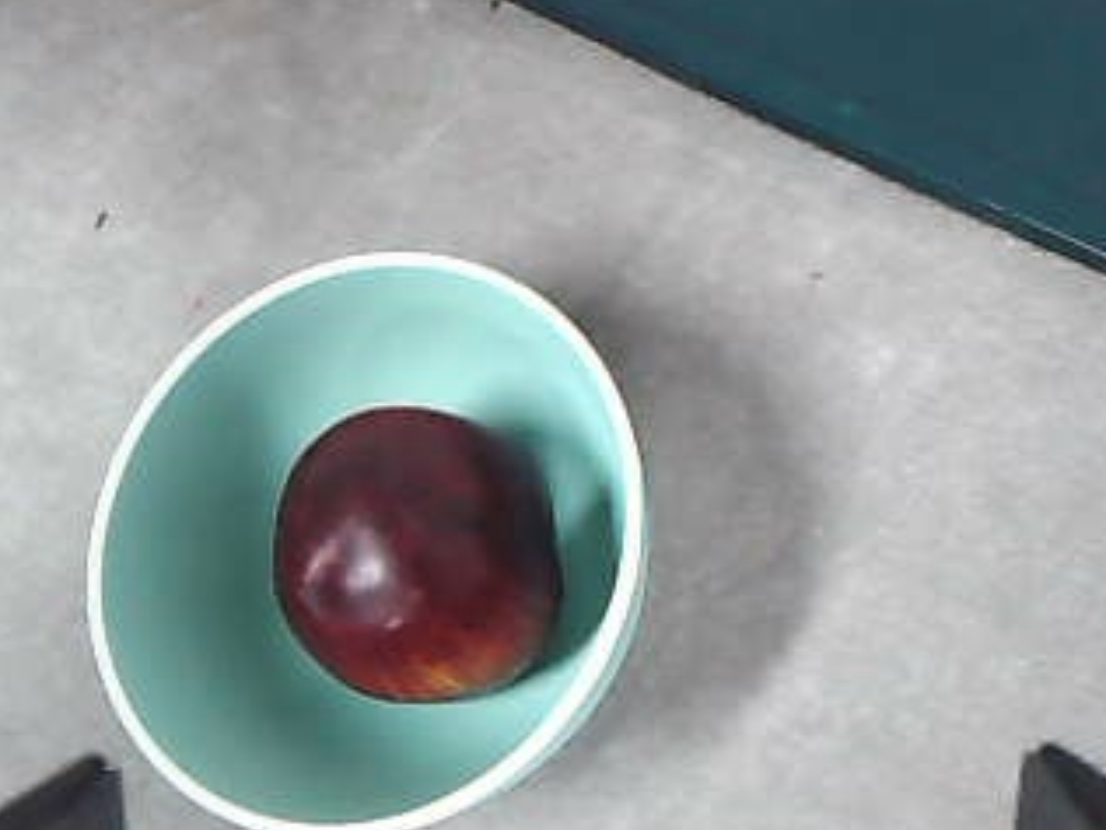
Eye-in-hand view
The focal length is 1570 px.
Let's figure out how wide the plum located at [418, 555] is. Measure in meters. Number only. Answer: 0.058
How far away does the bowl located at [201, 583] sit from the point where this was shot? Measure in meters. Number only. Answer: 0.344
